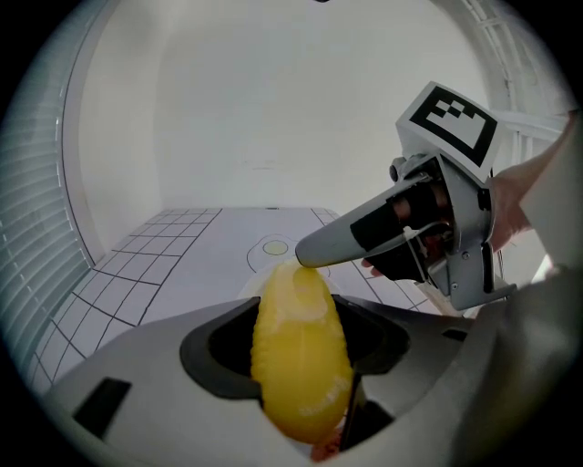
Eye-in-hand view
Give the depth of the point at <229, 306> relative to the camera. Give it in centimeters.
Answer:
around 8.3 cm
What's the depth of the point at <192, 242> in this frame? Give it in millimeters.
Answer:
around 243 mm
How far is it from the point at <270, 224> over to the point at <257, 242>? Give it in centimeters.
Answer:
around 8.4 cm
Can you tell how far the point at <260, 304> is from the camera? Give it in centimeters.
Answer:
around 9.7 cm
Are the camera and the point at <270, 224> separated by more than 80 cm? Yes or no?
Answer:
no
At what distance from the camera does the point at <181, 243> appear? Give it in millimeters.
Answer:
around 236 mm
